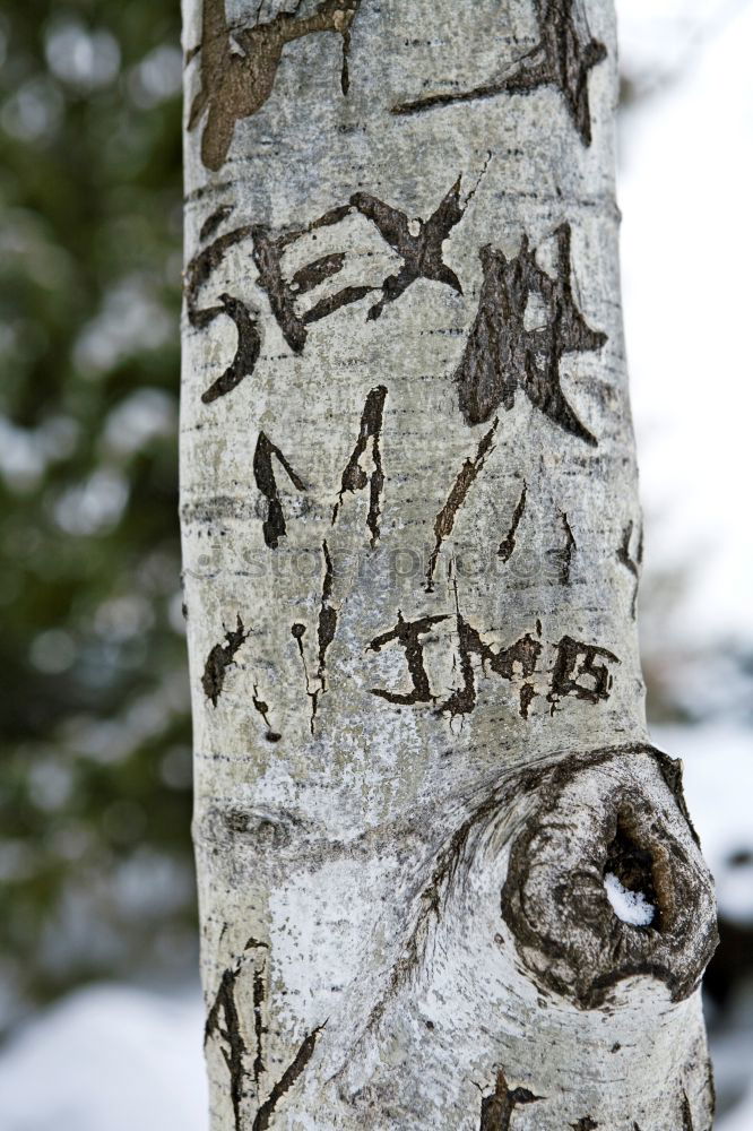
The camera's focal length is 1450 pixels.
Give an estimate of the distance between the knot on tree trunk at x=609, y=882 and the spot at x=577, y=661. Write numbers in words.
Twelve centimetres.
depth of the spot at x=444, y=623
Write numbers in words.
Seventy-nine centimetres.
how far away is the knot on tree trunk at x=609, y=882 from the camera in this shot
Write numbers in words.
Seventy-five centimetres.
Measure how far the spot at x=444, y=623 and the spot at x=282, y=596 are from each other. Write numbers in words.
Nine centimetres.
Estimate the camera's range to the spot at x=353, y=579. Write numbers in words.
Seventy-nine centimetres.
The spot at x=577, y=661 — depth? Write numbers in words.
Eighty centimetres.
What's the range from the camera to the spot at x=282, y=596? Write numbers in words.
Eighty centimetres.
